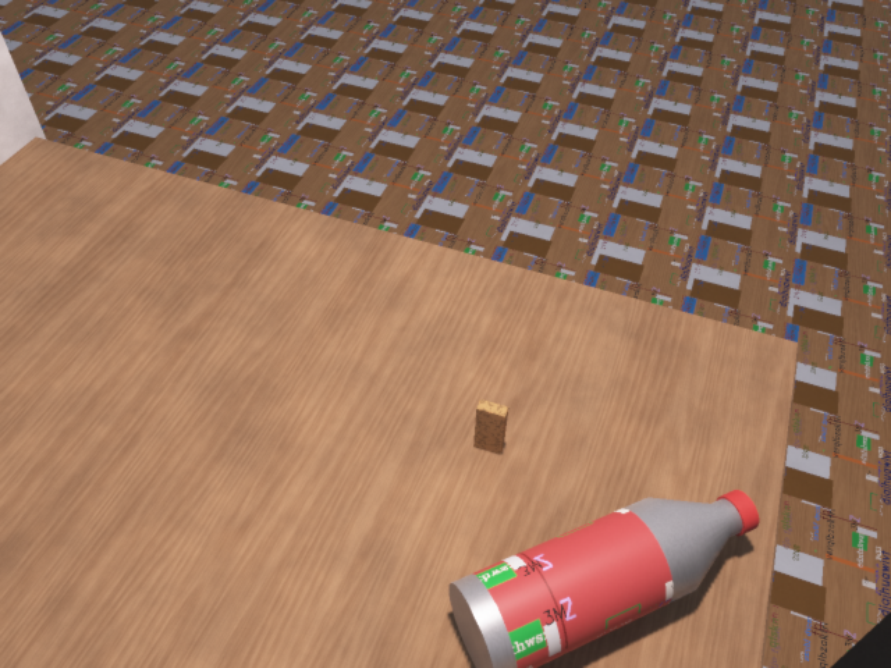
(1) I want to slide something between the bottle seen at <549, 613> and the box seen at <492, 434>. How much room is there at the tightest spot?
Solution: around 9.7 cm
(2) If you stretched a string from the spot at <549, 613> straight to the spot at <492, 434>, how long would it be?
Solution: around 16.5 cm
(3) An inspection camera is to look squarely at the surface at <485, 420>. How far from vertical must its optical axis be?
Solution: around 90°
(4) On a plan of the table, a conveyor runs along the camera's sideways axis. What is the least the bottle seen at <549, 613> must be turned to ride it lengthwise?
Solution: around 25°
